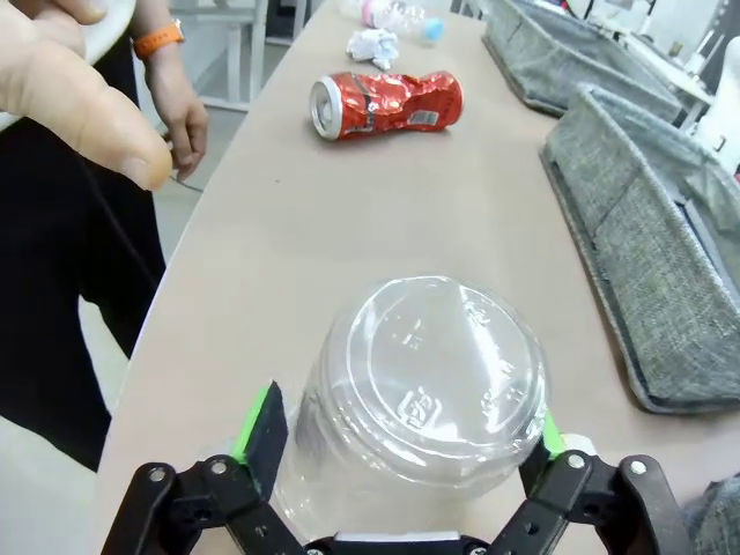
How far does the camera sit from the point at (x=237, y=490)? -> approximately 0.086 metres
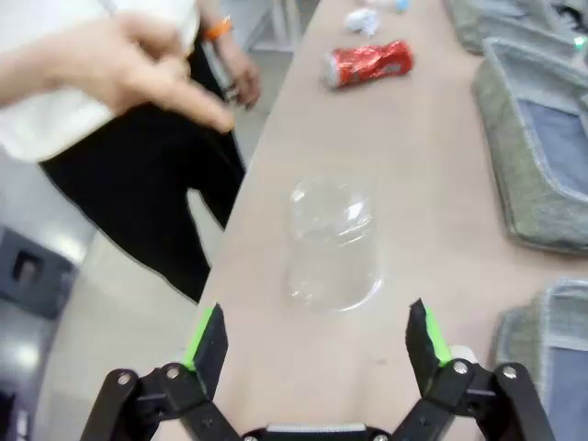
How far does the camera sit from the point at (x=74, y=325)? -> approximately 1.194 metres
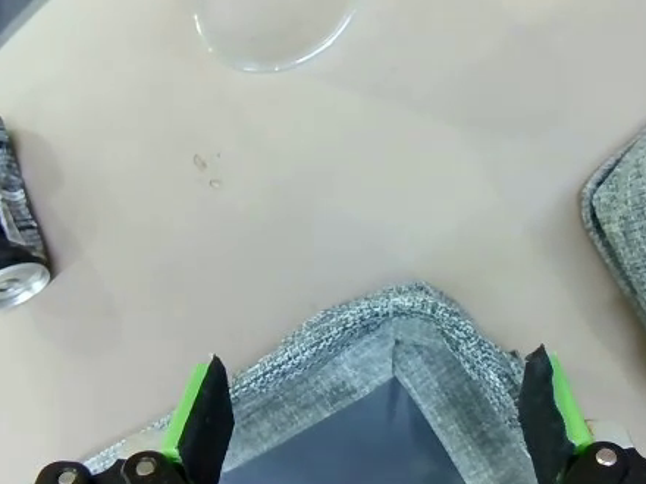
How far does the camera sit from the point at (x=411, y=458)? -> approximately 0.223 metres
